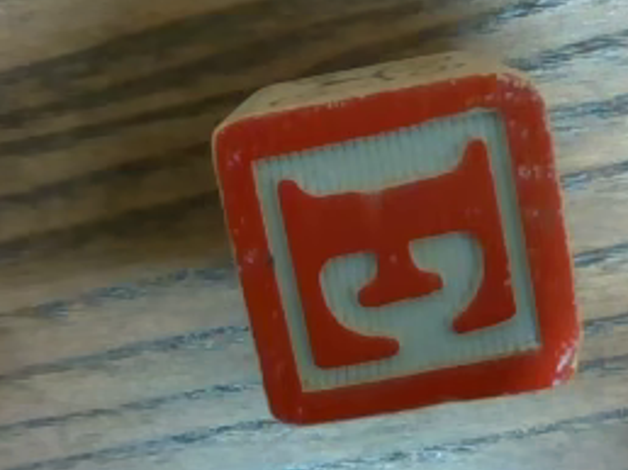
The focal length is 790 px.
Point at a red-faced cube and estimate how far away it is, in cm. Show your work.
Pixel: (385, 169)
Edges: (238, 264), (559, 210)
Apparent size = √((559 − 238)² + (264 − 210)²) = 326 px
Actual size ≈ 2.9 cm
Depth = focal length × actual size ÷ apparent size = 790 × 2.9 ÷ 326 = 7.0 cm
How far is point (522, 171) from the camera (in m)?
0.070
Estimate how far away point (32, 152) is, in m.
0.102
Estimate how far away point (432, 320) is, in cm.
7.2
